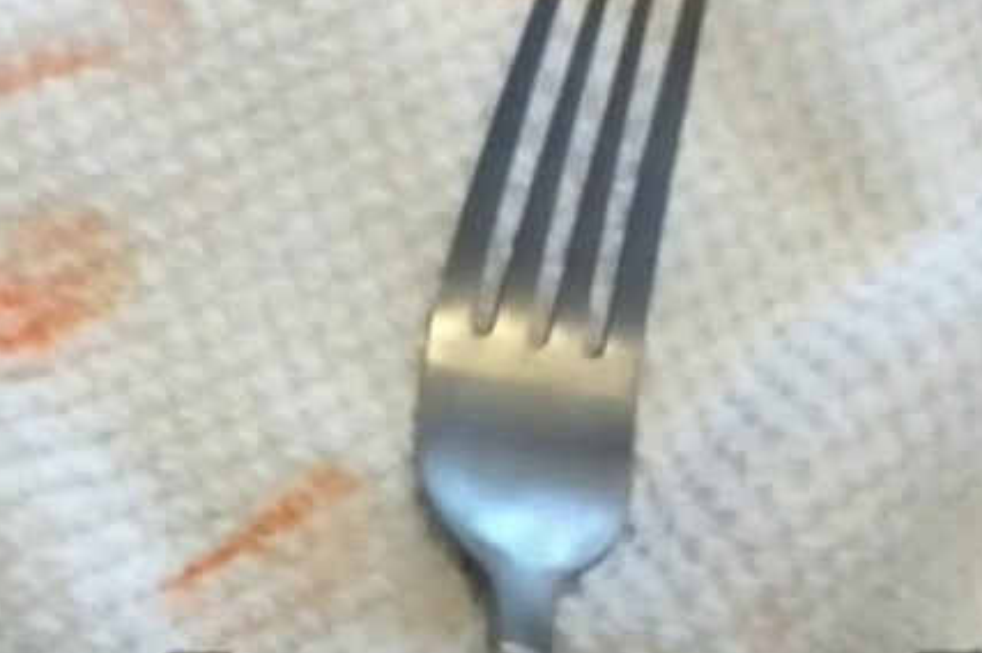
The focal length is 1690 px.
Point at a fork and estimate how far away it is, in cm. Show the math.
Position in the image: (527, 355)
Opposite edges: (419, 471), (626, 503)
Apparent size = sqrt((626 - 419)**2 + (503 - 471)**2) = 209 px
Actual size ~ 2.5 cm
Distance = focal length * actual size / apparent size = 1690 * 2.5 / 209 = 20.2 cm
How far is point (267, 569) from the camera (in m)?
0.193
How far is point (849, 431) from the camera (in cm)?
20.3
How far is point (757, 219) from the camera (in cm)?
20.8
